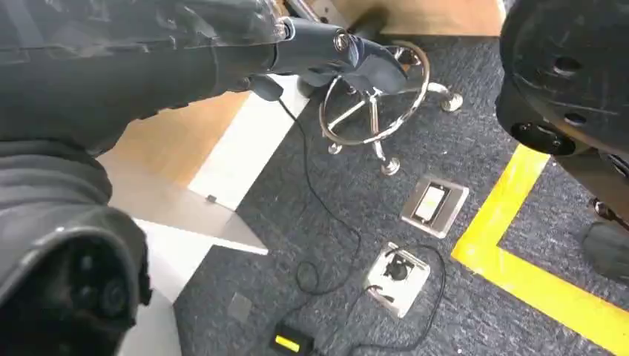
Tell me the distance between the camera and the surface at (189, 120). 0.966 m
depth from camera for the surface at (273, 188) 1.065 m
Depth to the surface at (457, 112), please. 0.752 m
Next, the distance between the surface at (273, 188) and the surface at (291, 285). 0.352 m
